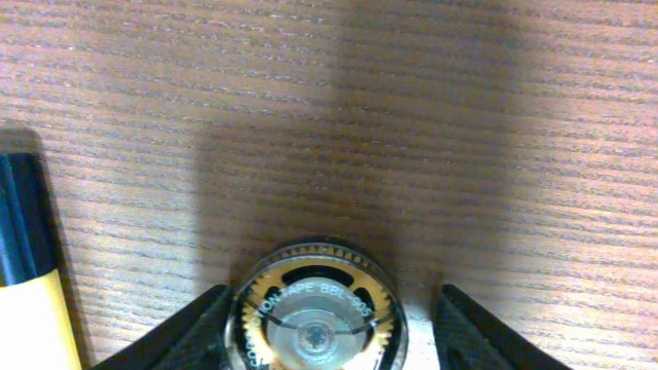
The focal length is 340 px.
Point [549, 173] lies at roughly 90 mm from the camera.
Point [255, 53] sits 87 mm from the camera.
From the viewpoint of this photo, point [389, 160] is 90 mm away.
The image puts point [359, 198] at a depth of 92 mm.
The image puts point [375, 190] at a depth of 92 mm.
Measured point to point, point [255, 53] and point [389, 160] are 45 mm apart.
The camera is separated from point [207, 279] by 96 mm.
